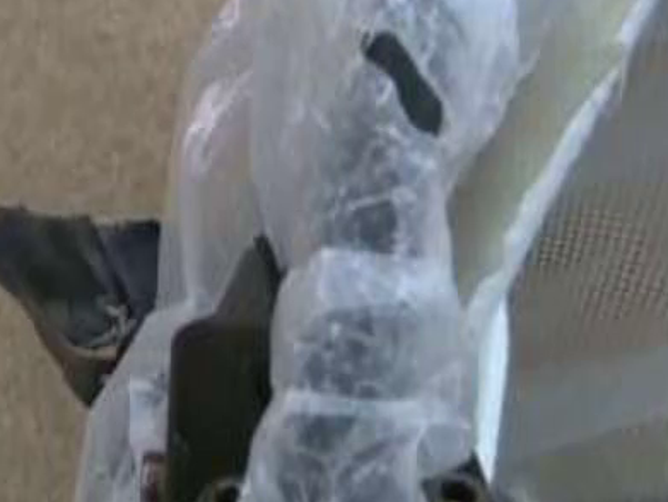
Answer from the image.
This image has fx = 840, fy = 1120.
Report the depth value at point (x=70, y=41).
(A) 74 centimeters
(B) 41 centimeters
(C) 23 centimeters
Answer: B
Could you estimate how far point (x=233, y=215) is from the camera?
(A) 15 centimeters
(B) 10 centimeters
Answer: A
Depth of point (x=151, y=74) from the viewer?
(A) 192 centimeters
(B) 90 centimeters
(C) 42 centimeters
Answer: C
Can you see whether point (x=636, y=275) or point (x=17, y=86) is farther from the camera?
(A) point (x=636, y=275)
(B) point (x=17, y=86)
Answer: B
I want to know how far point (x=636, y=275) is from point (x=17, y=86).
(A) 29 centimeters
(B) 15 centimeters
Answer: A
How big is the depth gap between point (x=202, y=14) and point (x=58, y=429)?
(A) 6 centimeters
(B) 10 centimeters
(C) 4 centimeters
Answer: B
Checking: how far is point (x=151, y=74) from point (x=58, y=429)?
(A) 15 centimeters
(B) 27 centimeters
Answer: A
